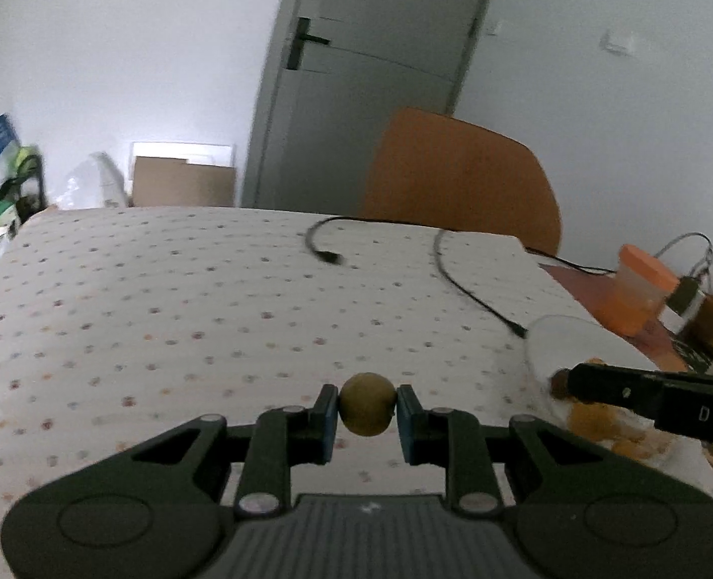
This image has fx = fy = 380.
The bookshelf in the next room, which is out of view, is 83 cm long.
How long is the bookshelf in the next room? The bookshelf in the next room is 83 cm long.
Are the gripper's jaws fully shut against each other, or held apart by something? Held apart, slightly open
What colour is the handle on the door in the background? Black
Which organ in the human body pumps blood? The heart
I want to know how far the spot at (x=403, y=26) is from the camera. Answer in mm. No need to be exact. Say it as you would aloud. One thousand three hundred eleven millimetres.
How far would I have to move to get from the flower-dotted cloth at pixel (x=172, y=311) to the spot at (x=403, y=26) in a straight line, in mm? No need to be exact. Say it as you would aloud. One thousand five hundred eighty-nine millimetres.
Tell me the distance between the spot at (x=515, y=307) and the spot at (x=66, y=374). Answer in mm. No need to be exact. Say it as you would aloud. Four hundred seventeen millimetres.
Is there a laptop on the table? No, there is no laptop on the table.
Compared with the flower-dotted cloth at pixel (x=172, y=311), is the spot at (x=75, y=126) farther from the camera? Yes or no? Yes.
